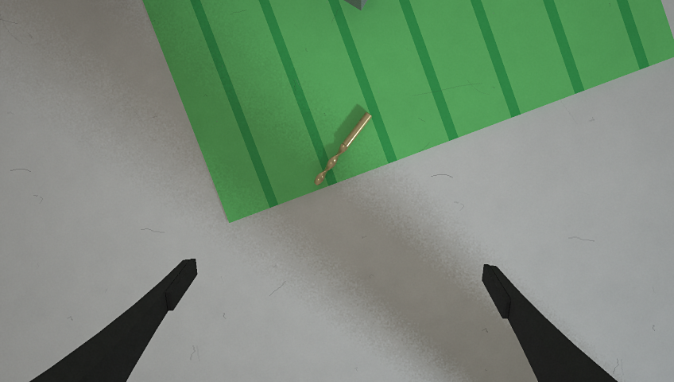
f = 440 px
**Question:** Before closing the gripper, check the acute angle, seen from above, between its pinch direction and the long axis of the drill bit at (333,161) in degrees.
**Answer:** 53 degrees

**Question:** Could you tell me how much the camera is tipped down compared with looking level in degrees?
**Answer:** 85 degrees

